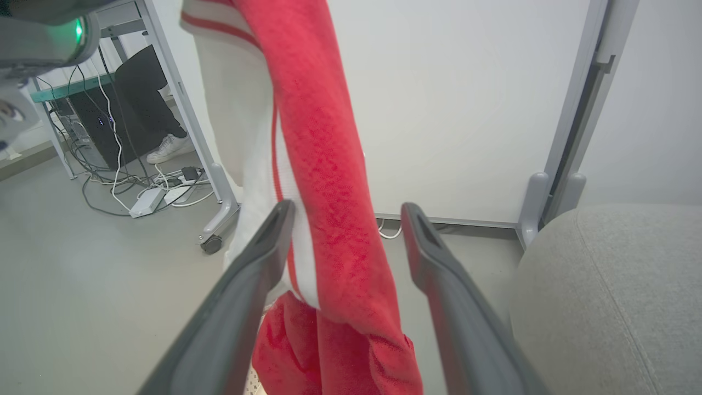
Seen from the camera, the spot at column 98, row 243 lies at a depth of 100.2 cm.
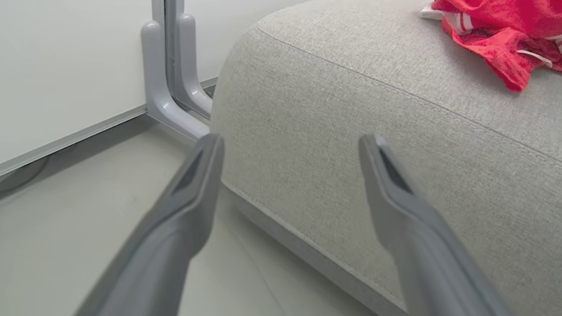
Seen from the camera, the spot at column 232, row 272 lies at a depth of 54.8 cm.
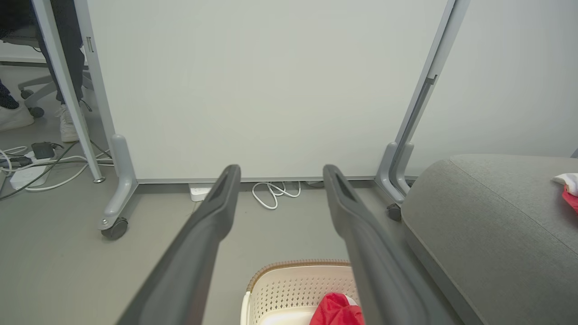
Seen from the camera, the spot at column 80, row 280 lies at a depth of 50.6 cm.
